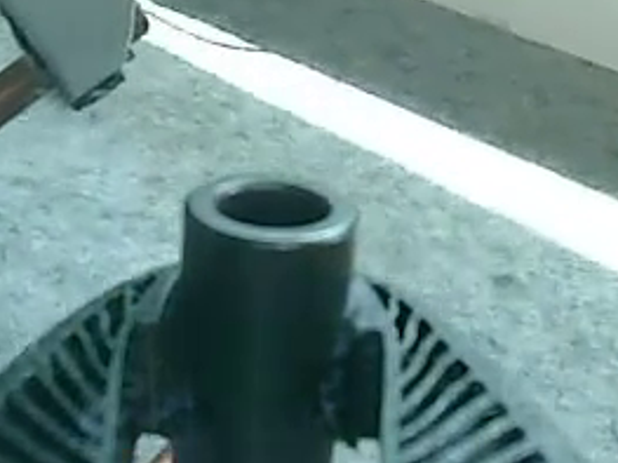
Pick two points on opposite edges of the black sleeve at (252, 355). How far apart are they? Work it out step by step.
Real size ≈ 2.0 cm
Edge pixels: (157, 345), (337, 364)
Size in the image = sqrt((337 - 157)^2 + (364 - 345)^2) = 181 px
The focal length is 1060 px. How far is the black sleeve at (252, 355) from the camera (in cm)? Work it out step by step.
Distance from the camera = focal length * real size / size in the image = 1060 * 2.0 / 181 = 11.7 cm
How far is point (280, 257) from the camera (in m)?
0.11
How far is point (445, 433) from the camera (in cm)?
9.7
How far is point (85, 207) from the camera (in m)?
0.35
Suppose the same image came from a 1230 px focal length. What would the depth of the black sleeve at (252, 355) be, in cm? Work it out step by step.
Distance from the camera = focal length * real size / size in the image = 1230 * 2.0 / 181 = 13.6 cm
